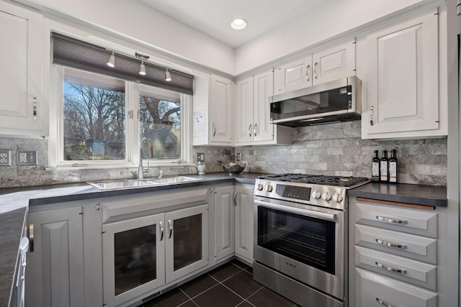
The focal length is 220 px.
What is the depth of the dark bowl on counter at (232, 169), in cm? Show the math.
Edges: (222, 166), (244, 168)
Real size ≈ 28.2 cm
Apparent size = sqrt((244 - 222)^2 + (168 - 166)^2) = 22 px
Distance = focal length * real size / apparent size = 220 * 28.2 / 22 = 282.0 cm
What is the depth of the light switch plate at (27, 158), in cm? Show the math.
Edges: (17, 157), (37, 157)
Real size ≈ 16.0 cm
Apparent size = 37 - 17 = 20 px
Distance = focal length * real size / apparent size = 220 * 16.0 / 20 = 176.0 cm
